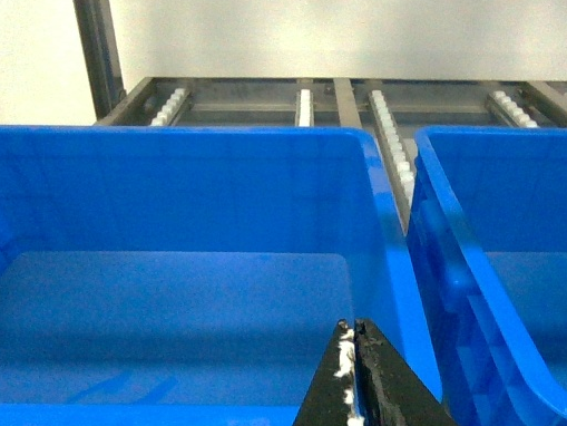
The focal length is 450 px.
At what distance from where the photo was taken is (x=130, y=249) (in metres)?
0.53

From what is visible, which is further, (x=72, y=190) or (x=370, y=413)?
(x=72, y=190)

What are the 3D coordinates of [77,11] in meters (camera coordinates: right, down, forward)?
(-0.367, -0.360, 0.850)

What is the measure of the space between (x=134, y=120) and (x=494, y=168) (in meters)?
0.70

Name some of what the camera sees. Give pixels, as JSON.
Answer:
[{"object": "blue crate", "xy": [169, 417]}]

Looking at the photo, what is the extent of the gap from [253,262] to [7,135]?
0.899ft

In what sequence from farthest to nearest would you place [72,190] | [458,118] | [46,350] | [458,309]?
[458,118], [72,190], [46,350], [458,309]

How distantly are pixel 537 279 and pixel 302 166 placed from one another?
0.967 feet

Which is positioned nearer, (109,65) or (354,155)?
(354,155)

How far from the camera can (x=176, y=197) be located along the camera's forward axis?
49.4 centimetres

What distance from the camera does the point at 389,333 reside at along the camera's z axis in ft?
0.88

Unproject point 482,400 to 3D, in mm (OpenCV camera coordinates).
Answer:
(122, 115, 264)

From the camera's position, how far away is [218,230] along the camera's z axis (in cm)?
51.2

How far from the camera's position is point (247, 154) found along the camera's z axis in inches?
18.13

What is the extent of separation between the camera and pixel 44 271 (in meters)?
0.51

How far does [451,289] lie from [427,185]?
0.13m

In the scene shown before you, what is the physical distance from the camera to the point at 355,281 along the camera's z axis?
44.9 centimetres

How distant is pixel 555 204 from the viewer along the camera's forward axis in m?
0.49
